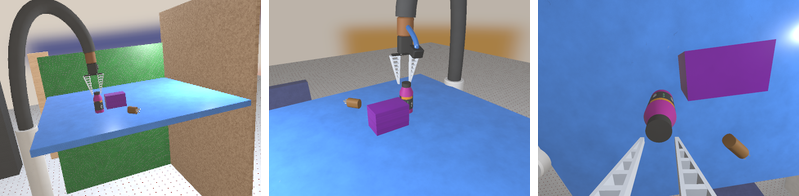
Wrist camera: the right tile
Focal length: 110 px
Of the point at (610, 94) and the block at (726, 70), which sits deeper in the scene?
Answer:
The point at (610, 94) is farther.
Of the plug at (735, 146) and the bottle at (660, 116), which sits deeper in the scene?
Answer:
The plug is farther.
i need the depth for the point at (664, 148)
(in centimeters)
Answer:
About 25.8cm from the camera.
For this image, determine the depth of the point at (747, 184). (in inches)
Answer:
55.5in or so.
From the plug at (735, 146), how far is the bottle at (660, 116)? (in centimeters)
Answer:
Estimated: 19.2cm.
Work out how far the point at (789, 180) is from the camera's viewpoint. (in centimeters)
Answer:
I'd say 149.7cm.
